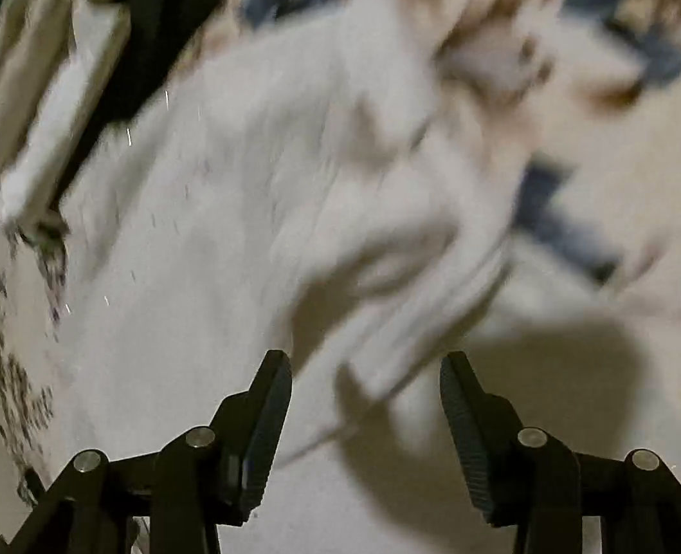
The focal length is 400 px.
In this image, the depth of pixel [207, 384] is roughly 242 mm.
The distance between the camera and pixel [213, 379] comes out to 238 mm.
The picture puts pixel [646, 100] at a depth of 118 mm.
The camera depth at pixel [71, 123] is 248 mm.
